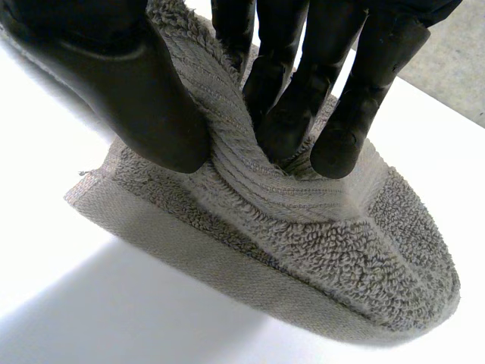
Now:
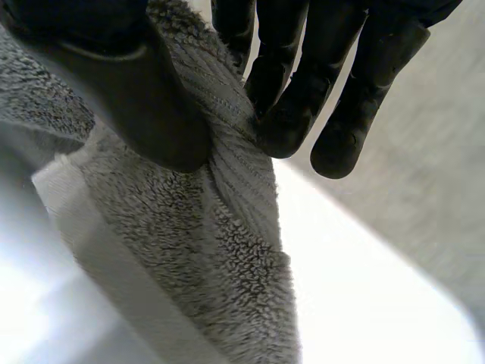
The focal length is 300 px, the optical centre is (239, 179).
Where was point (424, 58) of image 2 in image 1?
out of view
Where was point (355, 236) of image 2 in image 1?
[460, 128]
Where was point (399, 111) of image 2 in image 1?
out of view
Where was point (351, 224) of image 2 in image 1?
[452, 117]
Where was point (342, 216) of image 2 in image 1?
[440, 109]
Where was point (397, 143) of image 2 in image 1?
out of view
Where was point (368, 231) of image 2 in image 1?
[474, 124]
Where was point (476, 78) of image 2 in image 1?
out of view
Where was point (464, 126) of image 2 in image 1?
out of view
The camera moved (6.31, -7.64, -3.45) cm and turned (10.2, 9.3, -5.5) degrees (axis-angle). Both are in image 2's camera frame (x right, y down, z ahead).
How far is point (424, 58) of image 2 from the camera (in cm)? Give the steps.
Same point in image 1: out of view, so can't triangulate
Depth: about 56.2 cm
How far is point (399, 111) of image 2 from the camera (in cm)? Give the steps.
Same point in image 1: out of view, so can't triangulate
Depth: about 59.9 cm
